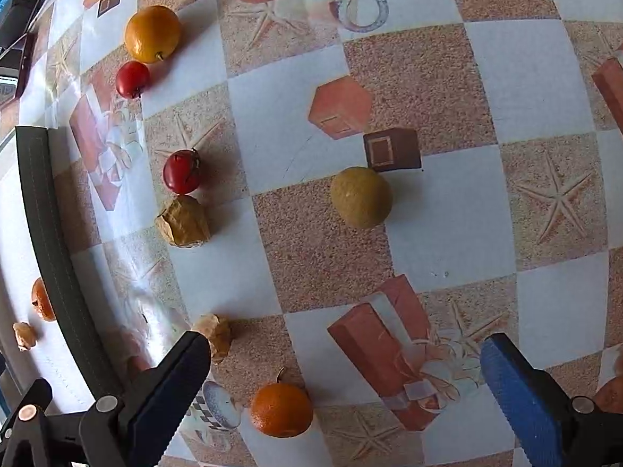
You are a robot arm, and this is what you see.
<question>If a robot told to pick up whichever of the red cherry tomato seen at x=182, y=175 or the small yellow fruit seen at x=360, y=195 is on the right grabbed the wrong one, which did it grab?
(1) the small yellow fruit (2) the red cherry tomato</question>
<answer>(2)</answer>
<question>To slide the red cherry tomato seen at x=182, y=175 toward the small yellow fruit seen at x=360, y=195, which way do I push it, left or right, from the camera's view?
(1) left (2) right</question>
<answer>(2)</answer>
